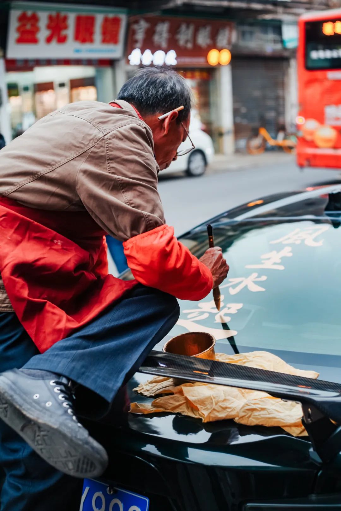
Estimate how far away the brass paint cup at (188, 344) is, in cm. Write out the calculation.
Opposite edges: (163, 346), (215, 354)
Physical span: about 17.0 cm
Apparent span = sqrt((215 - 163)^2 + (354 - 346)^2) = 53 px
Focal length: about 620 px
Distance from the camera = focal length * physical span / apparent span = 620 * 17.0 / 53 = 198.9 cm
